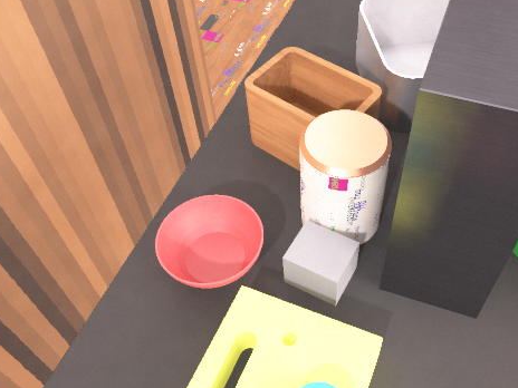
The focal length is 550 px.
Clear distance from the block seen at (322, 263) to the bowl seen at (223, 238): 2.0 cm
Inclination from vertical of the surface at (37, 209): 0 deg
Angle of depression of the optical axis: 52 deg
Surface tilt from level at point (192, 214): 63 deg
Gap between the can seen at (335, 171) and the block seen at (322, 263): 0.4 cm
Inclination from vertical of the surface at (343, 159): 90 deg
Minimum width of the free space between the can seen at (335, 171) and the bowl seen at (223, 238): 4.1 cm
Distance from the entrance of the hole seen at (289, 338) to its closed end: 0.6 cm
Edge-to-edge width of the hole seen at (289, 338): 1.1 cm
